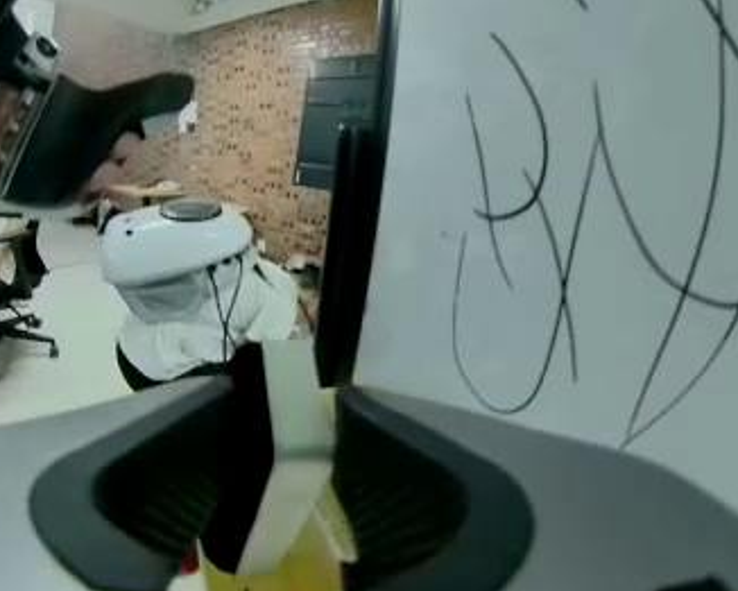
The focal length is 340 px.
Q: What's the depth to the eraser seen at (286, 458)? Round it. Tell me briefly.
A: Maybe 4in.
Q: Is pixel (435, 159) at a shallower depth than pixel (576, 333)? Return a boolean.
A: false
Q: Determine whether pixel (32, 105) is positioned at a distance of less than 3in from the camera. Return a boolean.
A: false
